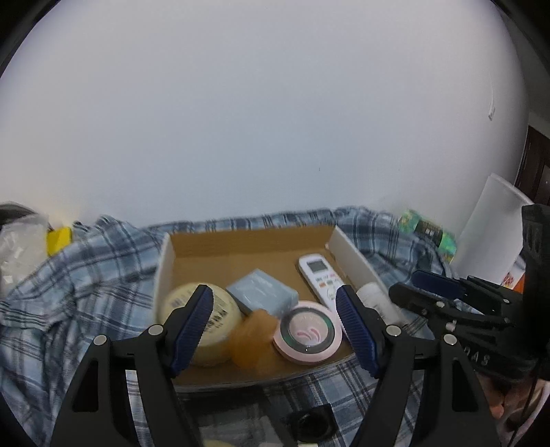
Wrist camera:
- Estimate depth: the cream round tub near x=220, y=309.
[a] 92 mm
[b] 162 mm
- b
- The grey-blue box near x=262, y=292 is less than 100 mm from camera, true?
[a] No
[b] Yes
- a
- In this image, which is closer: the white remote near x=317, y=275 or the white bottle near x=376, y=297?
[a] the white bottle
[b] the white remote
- a
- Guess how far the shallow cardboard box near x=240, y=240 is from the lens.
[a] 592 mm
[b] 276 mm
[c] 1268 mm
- b
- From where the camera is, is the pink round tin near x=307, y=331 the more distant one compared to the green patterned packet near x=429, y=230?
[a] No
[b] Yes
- a
